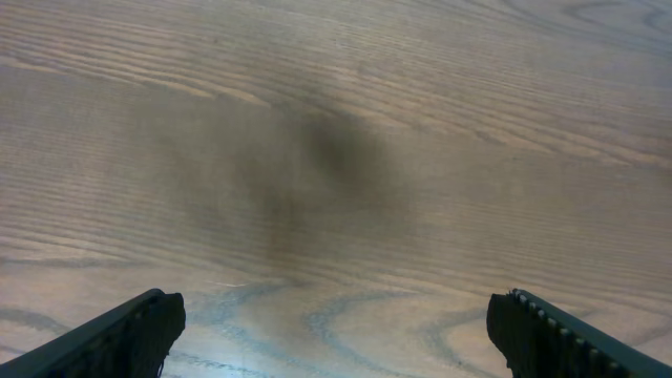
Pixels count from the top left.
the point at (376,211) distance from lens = 35.4 cm
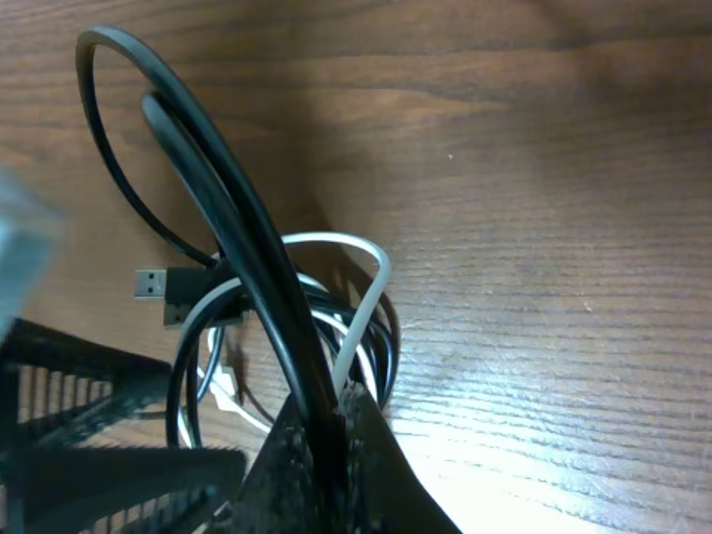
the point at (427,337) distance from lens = 21.3 cm
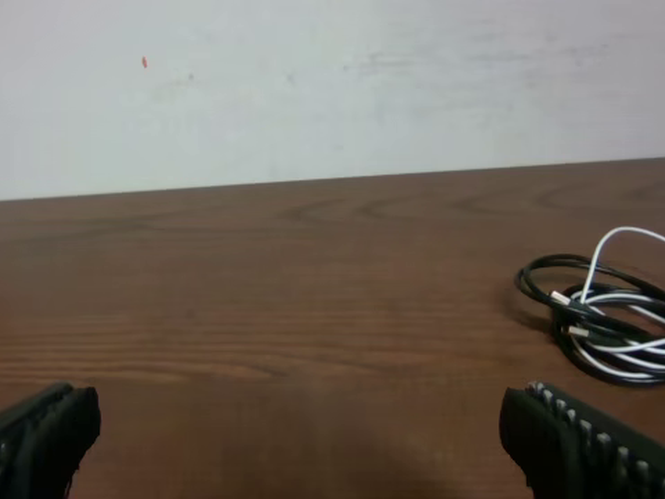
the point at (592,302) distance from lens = 35.9 cm
